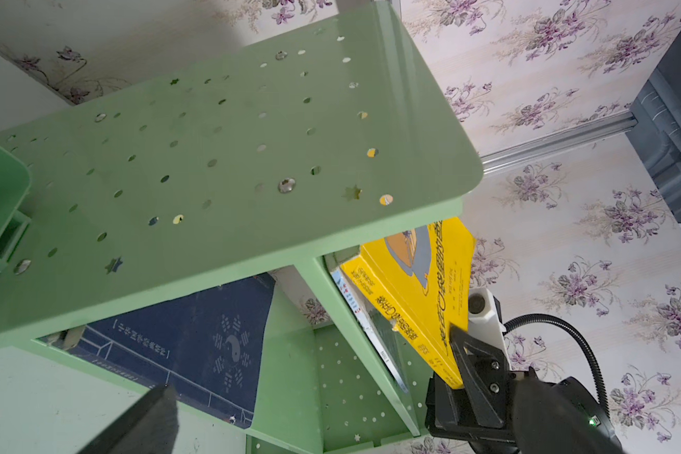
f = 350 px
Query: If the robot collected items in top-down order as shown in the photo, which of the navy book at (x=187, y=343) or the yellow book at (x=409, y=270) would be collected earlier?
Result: the yellow book
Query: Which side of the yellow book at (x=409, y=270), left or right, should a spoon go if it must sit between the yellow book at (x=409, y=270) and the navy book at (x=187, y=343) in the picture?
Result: left
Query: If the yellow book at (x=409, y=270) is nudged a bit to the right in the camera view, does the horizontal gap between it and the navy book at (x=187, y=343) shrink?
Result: no
